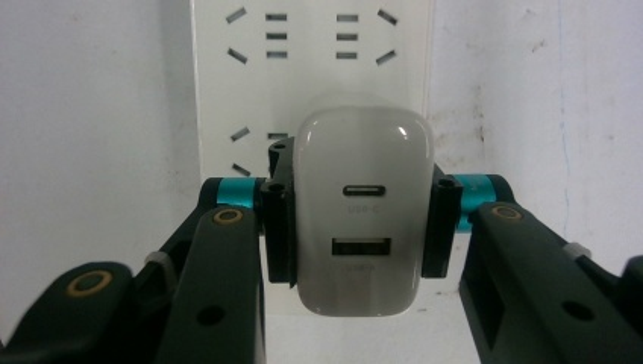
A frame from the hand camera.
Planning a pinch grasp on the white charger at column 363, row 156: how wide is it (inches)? around 1.3 inches
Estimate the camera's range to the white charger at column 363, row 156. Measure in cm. around 7.9 centimetres
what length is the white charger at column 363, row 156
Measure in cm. around 5.7 centimetres
